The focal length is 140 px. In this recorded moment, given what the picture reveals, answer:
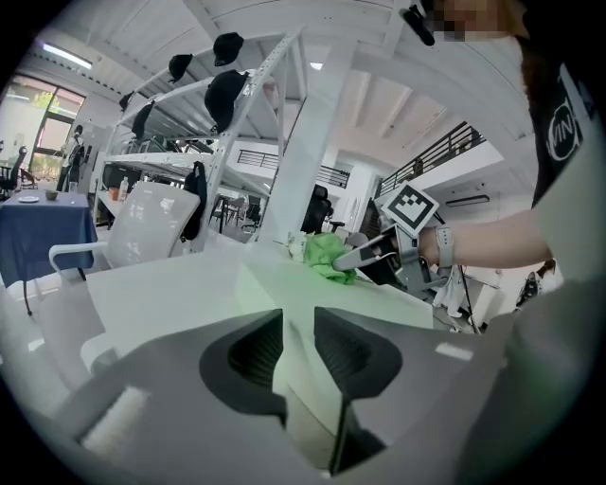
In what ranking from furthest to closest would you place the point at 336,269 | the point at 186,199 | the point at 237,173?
the point at 237,173
the point at 186,199
the point at 336,269

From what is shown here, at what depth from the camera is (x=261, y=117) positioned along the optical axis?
0.693 meters

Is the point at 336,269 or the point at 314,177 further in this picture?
the point at 314,177

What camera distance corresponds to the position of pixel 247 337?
0.201ft

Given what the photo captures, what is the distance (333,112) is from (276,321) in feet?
3.758

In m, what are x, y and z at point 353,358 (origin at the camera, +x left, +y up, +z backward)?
(-0.030, -0.065, -0.062)

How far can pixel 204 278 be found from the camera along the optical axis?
218 mm

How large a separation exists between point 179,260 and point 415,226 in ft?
1.332

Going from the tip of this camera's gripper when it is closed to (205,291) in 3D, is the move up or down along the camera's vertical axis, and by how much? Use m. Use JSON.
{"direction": "down", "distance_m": 0.024}

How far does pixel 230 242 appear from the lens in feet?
3.096

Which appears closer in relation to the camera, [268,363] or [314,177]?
[268,363]

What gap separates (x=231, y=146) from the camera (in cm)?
41.3

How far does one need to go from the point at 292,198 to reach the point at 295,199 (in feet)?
0.077

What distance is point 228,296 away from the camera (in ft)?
0.651

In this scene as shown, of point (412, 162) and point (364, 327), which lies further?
point (412, 162)

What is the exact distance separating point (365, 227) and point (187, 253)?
291.2 cm

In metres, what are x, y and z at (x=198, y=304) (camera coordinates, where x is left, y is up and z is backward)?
(0.132, -0.085, -0.156)

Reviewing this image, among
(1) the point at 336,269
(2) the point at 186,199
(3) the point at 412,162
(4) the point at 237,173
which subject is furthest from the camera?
(3) the point at 412,162

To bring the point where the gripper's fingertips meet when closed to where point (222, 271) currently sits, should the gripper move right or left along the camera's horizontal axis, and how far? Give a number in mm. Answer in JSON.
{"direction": "left", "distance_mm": 164}

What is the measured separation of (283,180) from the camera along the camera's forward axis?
824 millimetres

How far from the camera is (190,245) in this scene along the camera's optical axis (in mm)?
443

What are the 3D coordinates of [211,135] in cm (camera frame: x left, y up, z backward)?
(79.3, 94.8, -100.4)

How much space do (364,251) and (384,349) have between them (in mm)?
182

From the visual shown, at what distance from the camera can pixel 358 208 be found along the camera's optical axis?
2.856 metres

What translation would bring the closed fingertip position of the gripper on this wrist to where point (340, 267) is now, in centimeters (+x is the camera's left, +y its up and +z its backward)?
(-6.4, 0.6, -13.1)

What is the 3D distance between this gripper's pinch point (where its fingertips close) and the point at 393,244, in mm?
170

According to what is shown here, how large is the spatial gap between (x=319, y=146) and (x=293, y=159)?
184mm
